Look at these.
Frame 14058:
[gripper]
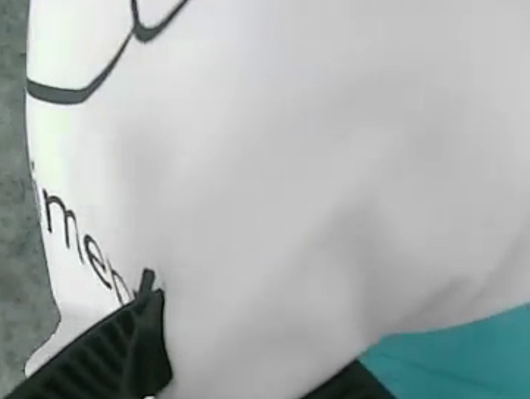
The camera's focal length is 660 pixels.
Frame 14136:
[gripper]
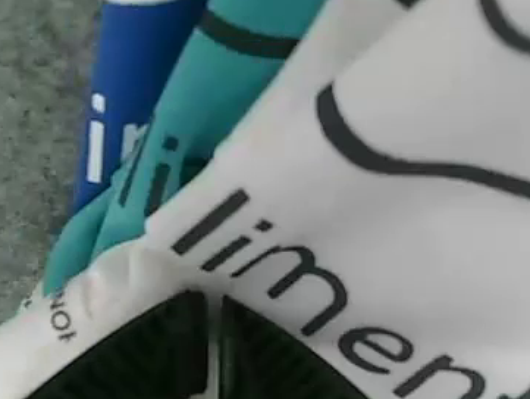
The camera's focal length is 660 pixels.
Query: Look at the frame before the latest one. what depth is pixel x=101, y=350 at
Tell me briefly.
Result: The z-distance from the camera to pixel x=101, y=350 is 10.7cm.
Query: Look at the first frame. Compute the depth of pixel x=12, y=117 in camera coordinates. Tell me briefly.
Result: Looking through the camera, pixel x=12, y=117 is about 27.4cm away.
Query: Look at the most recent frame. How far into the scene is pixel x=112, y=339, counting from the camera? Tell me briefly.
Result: Along the camera's viewing axis, pixel x=112, y=339 is 11.1cm out.
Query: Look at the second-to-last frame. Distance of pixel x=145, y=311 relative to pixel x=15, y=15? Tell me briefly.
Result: As the crow flies, pixel x=15, y=15 to pixel x=145, y=311 is 19.9cm.
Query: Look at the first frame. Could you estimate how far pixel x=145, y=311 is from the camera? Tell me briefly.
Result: The depth at pixel x=145, y=311 is 11.9cm.
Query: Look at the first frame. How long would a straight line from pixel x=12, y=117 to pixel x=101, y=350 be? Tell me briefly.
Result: The distance from pixel x=12, y=117 to pixel x=101, y=350 is 19.4cm.
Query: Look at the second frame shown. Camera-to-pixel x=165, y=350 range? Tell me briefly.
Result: The depth of pixel x=165, y=350 is 11.2cm.
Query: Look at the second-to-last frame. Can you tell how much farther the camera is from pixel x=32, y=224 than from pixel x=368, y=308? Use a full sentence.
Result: Seen from the camera, pixel x=32, y=224 lies further off than pixel x=368, y=308 by about 16.5cm.
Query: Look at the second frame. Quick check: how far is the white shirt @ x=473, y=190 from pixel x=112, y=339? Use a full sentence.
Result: Pixel x=112, y=339 lies at a distance from the white shirt @ x=473, y=190 of about 6.5cm.
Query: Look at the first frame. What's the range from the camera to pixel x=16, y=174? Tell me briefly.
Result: The depth of pixel x=16, y=174 is 27.5cm.
